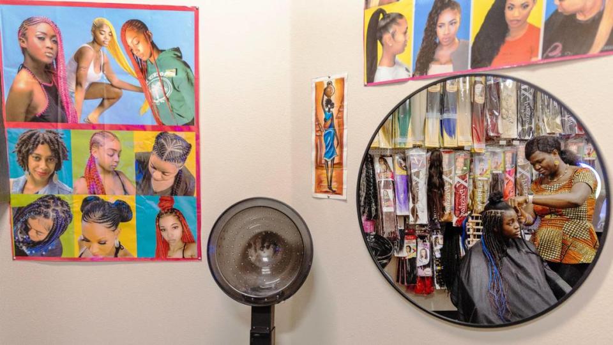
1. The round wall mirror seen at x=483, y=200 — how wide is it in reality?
85.5 cm or so.
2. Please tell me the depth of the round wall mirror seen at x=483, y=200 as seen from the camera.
That's 142.4 cm.
